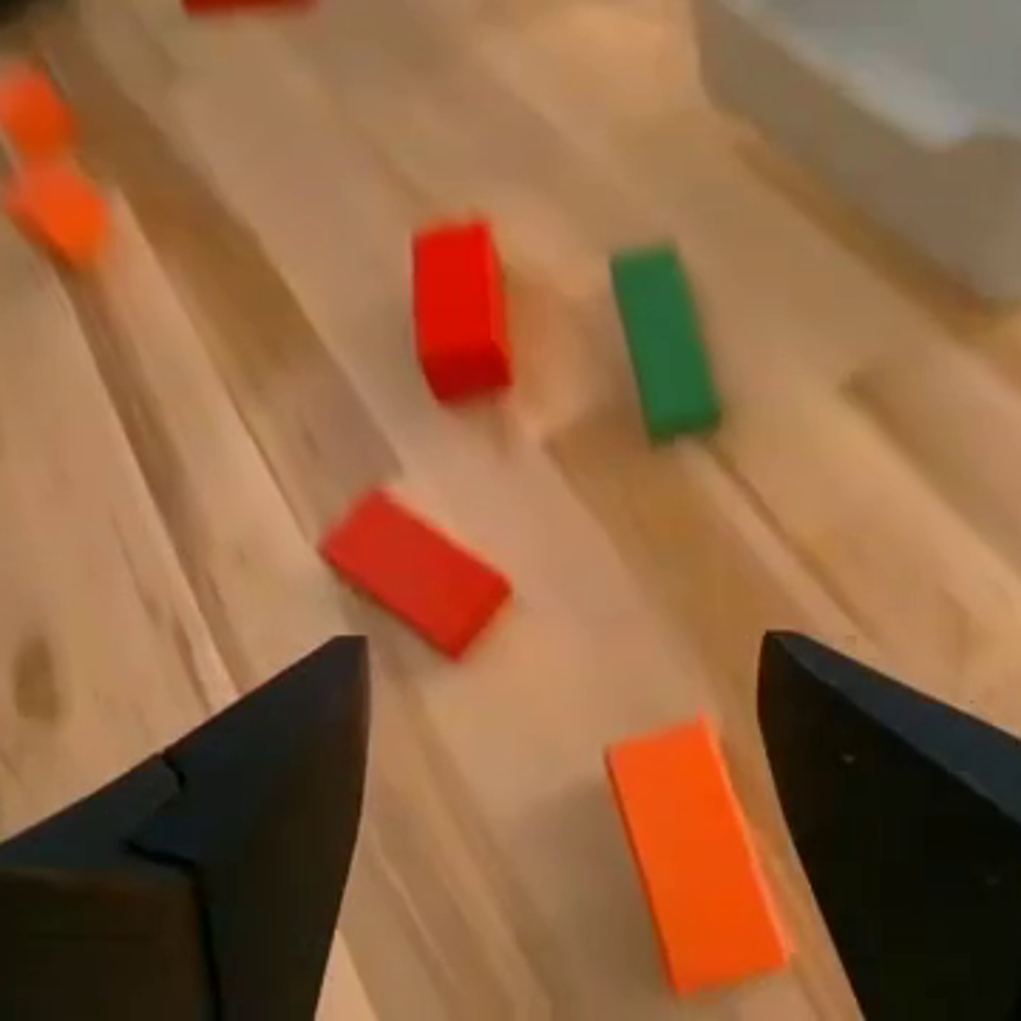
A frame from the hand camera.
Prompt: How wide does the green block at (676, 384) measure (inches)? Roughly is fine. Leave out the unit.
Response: 1

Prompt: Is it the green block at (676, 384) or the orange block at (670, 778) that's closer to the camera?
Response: orange block

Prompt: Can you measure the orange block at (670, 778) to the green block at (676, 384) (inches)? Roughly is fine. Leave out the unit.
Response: 5

